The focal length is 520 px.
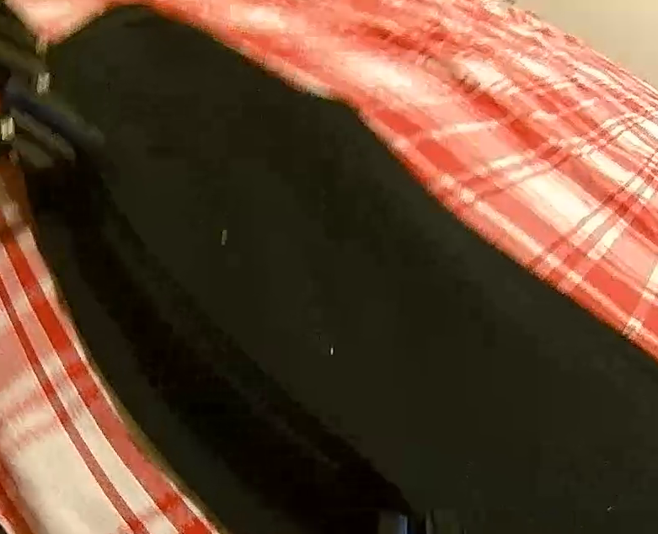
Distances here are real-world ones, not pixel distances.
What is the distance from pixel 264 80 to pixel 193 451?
19.4 cm

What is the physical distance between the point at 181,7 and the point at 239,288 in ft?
1.337

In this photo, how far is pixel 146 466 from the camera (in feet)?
0.451

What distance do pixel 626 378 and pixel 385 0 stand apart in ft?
2.223

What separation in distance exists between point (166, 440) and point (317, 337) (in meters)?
0.056

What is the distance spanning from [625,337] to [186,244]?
183mm

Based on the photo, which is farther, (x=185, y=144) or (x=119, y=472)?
(x=185, y=144)

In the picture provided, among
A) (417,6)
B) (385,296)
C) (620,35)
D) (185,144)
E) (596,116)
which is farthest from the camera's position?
(620,35)

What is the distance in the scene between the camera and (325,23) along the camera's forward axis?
0.489 metres

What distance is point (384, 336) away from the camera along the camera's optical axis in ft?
0.529

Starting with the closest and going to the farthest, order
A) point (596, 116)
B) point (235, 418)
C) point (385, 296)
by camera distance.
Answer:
1. point (235, 418)
2. point (385, 296)
3. point (596, 116)

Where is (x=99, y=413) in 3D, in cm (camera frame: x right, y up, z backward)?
(-7.4, -4.2, -14.9)

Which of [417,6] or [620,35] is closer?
[417,6]

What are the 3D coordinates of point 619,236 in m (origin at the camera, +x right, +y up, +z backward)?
(0.187, 0.028, -0.302)

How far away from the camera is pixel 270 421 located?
13.9 cm

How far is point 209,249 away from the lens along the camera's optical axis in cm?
17.6

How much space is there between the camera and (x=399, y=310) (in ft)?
0.556

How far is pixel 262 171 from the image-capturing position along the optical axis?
0.681 ft

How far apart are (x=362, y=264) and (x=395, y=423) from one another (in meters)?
0.062

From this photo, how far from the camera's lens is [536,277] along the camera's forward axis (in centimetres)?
21.9

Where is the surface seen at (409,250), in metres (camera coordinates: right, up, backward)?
(0.029, 0.006, -0.188)

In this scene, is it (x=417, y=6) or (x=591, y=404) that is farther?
(x=417, y=6)

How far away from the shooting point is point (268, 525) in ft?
0.409
